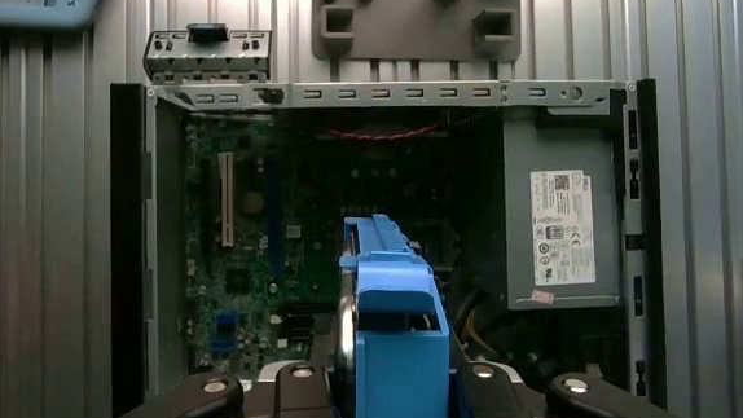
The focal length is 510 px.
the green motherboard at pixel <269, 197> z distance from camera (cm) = 48
